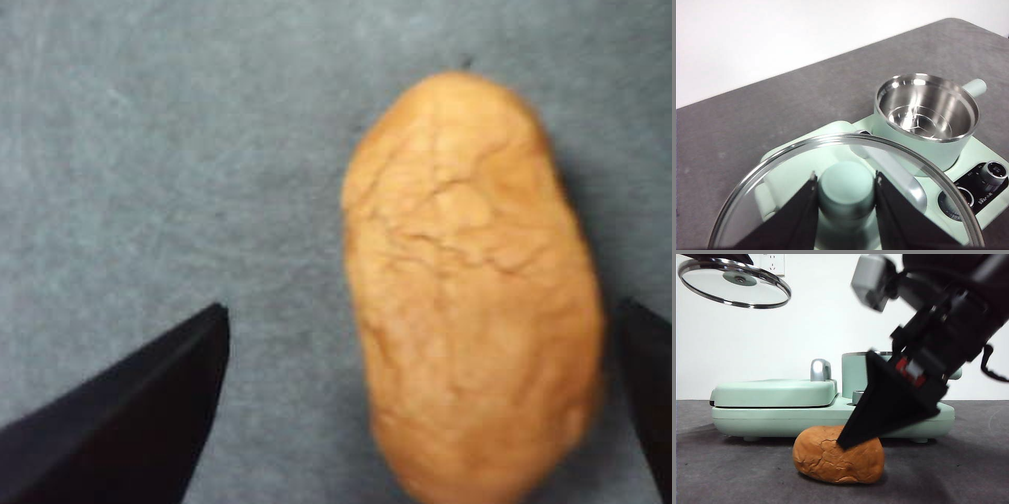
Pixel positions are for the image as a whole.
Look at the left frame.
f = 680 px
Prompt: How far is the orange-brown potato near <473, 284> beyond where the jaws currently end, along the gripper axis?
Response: Estimated 5 millimetres.

